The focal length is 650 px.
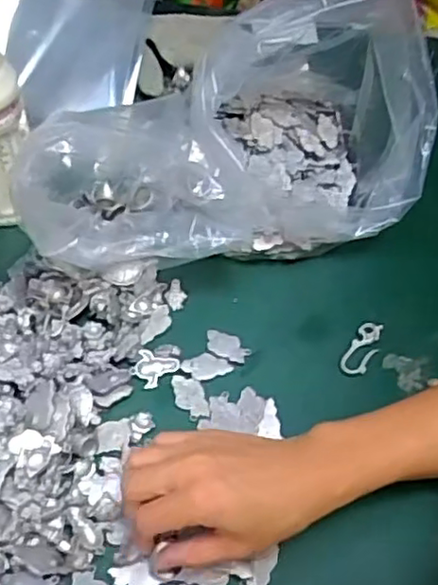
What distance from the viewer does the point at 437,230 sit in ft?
1.924

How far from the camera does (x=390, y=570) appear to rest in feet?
1.344

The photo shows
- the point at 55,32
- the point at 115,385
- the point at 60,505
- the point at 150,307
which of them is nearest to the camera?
the point at 60,505

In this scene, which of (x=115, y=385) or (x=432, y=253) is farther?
(x=432, y=253)

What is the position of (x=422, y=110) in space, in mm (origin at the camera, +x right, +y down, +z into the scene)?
(164, -147, 530)

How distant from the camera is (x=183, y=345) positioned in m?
0.505

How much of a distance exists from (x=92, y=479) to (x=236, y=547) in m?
0.113

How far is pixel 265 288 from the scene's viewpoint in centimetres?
55.1

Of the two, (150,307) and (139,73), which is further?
(139,73)

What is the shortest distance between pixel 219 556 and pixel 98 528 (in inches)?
3.28

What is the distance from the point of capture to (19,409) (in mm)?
441

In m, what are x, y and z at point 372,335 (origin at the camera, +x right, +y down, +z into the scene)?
(0.121, 0.034, 0.516)

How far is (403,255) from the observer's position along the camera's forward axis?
57.5cm

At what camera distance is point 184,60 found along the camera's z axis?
0.706m

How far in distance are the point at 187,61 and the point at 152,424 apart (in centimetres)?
42.1

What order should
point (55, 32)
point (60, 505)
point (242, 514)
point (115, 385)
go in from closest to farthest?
1. point (242, 514)
2. point (60, 505)
3. point (115, 385)
4. point (55, 32)

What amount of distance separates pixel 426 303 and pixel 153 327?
8.82 inches

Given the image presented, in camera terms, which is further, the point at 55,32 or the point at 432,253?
the point at 55,32

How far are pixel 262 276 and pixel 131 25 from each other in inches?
13.41

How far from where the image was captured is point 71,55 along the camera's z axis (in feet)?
2.209

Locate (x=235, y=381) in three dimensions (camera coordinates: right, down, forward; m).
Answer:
(0.012, 0.068, 0.491)

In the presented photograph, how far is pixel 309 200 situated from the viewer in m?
0.568

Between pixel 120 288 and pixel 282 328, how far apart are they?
0.449ft
